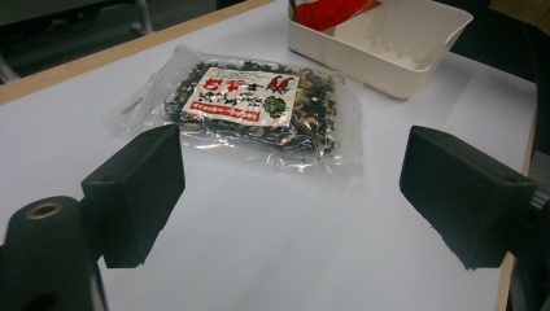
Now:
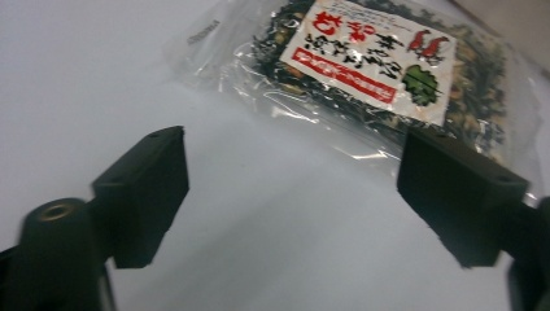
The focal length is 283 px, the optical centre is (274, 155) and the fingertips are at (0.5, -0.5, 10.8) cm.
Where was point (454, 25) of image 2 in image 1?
[300, 69]
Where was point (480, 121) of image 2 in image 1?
[318, 119]
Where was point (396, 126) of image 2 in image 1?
[263, 133]
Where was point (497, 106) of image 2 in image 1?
[329, 110]
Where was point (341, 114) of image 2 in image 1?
[227, 135]
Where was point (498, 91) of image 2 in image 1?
[330, 101]
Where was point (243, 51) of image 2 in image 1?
[158, 110]
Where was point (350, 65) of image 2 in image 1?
[229, 104]
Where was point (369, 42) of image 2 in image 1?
[241, 89]
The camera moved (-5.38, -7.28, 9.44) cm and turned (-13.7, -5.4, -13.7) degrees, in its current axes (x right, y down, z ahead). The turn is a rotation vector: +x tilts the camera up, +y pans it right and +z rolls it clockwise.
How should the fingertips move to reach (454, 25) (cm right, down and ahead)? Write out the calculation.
Same point in image 1: (300, 69)
Lens distortion: small
With the camera's turn undone = (300, 69) rotated by (13.7, 5.4, 13.7) degrees = (362, 0)
Disparity in x = 362 - 454 = -92 px
Pixels from centre = 362 - 274 = 88 px
Depth = (focal length * move right - pixels from centre * move ahead) / disparity = (283 * (-5.38) - 88 * 9.44) / (-92) = (-1522.54 - 830.72) / (-92) = -2353.26 / (-92) = 25.6 cm
Right of the camera ≈ 16.5 cm
Down from the camera ≈ -11.9 cm
From the fingertips = (right, down, depth) - fingertips = (16.5, -11.9, 25.6) - (0.5, -0.5, 10.8) = (16.0, -11.4, 14.8) cm
Would the fingertips close on that exact spot? no
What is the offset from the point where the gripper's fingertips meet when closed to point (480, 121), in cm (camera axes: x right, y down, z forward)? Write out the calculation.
Same point in image 1: (318, 119)
Lens distortion: small
With the camera's turn undone = (318, 119) rotated by (13.7, 5.4, 13.7) degrees = (365, 62)
Disparity in x = 365 - 480 = -115 px
Pixels from centre = 365 - 274 = 91 px
Depth = (focal length * move right - pixels from centre * move ahead) / disparity = (283 * (-5.38) - 91 * 9.44) / (-115) = (-1522.54 - 859.04) / (-115) = -2381.58 / (-115) = 20.7 cm
Right of the camera ≈ 15.2 cm
Down from the camera ≈ -2.6 cm
From the fingertips = (right, down, depth) - fingertips = (15.2, -2.6, 20.7) - (0.5, -0.5, 10.8) = (14.7, -2.1, 9.9) cm
Would the fingertips close on that exact spot? no
